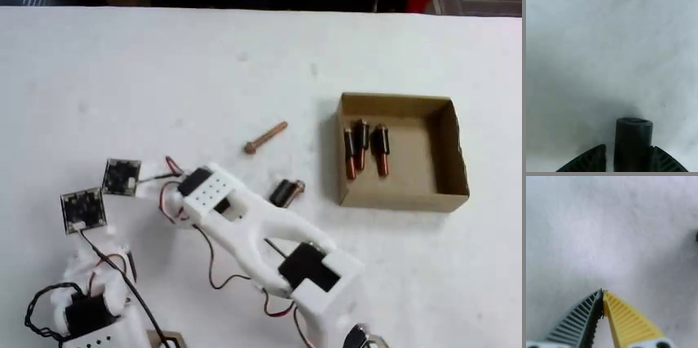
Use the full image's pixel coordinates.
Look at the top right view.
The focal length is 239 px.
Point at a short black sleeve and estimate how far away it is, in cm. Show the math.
Pixel: (632, 151)
Edge pixels: (614, 154), (649, 156)
Apparent size = √((649 − 614)² + (156 − 154)²) = 35 px
Actual size ≈ 1.8 cm
Distance from the camera = focal length × actual size ÷ apparent size = 239 × 1.8 ÷ 35 = 12.3 cm
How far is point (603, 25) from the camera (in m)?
0.133
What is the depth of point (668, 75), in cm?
14.3
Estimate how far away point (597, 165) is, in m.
0.118
